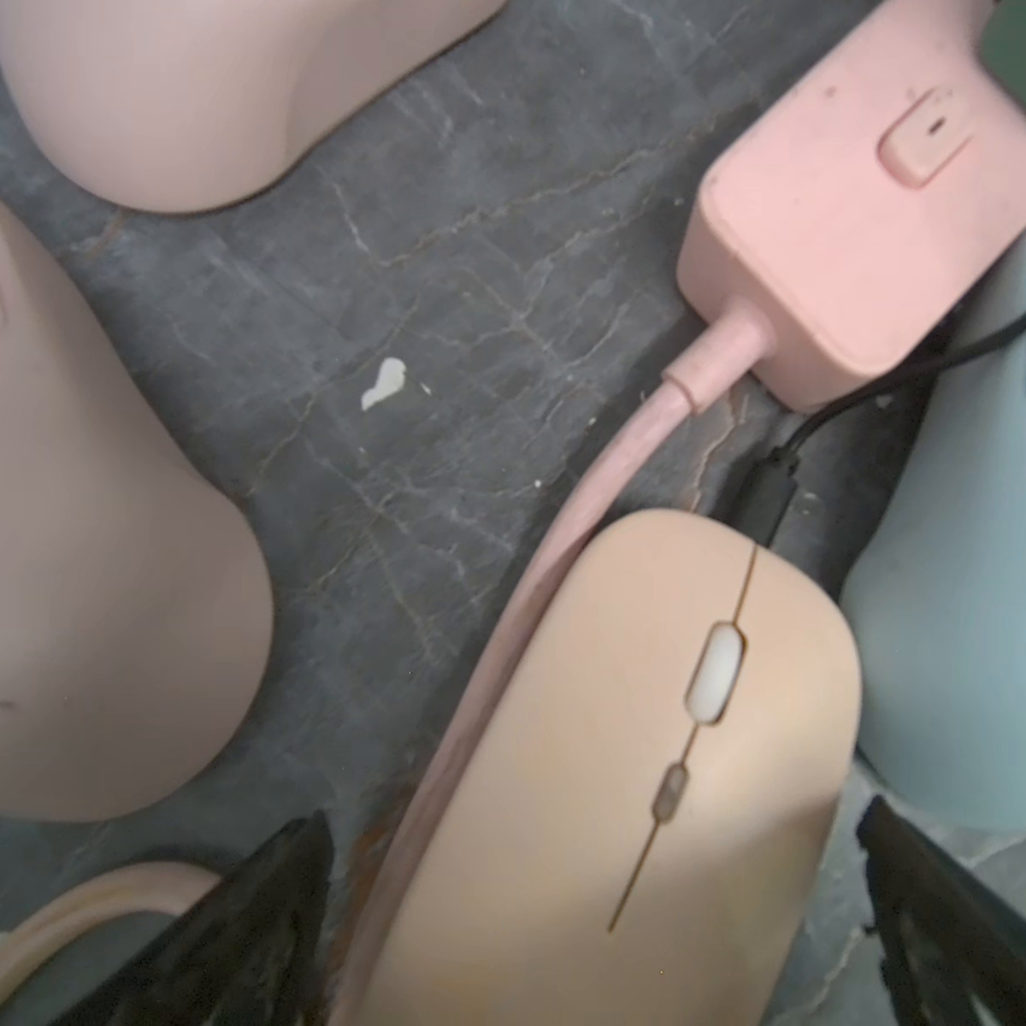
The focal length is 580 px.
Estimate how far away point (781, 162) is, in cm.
9.6
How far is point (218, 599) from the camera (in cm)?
9.6
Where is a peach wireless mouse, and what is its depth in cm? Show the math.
Pixel: (647, 754)
Opposite edges: (475, 751), (811, 891)
Span in the image = sqrt((811 - 475)^2 + (891 - 751)^2) = 364 px
Real span: about 5.6 cm
Distance from the camera = focal length * real span / span in the image = 580 * 5.6 / 364 = 8.9 cm
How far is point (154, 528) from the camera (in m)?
0.090
